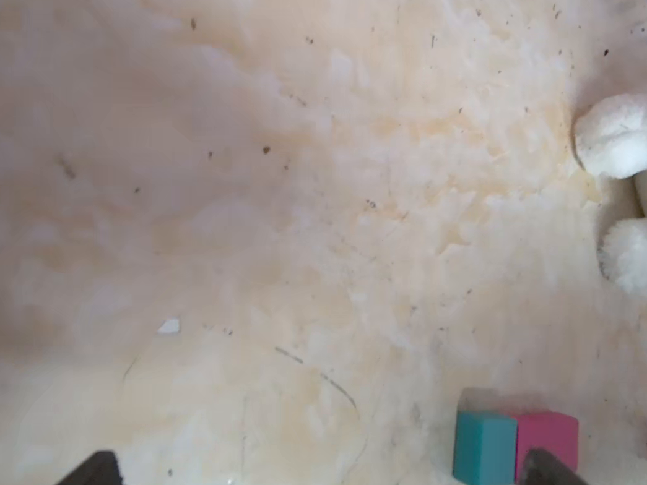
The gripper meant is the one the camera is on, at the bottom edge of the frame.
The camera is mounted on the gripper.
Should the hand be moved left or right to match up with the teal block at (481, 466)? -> right
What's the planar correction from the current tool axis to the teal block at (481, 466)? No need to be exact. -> right: 8 cm / down: 9 cm
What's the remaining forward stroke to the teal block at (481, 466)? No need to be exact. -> 7 cm
